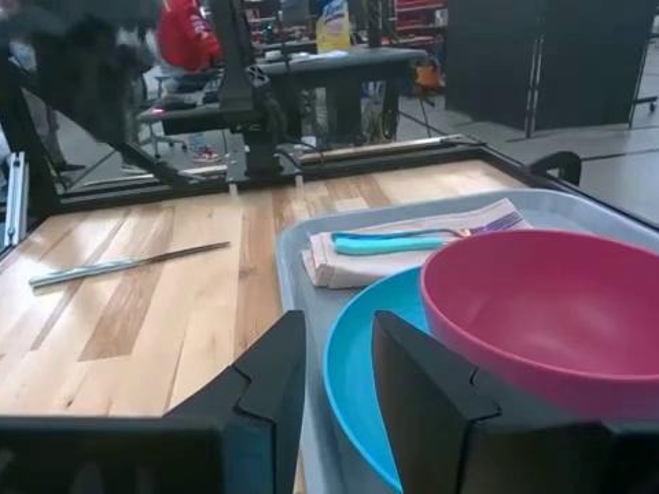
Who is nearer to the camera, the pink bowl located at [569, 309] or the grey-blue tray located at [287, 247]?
Pretty sure it's the pink bowl.

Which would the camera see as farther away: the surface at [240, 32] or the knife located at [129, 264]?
Probably the surface at [240, 32].

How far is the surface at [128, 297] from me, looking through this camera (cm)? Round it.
44 centimeters or so.

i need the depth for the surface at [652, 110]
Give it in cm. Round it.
Maybe 450 centimeters.

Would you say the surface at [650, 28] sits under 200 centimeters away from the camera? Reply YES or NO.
NO.

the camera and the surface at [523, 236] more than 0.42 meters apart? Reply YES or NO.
NO.

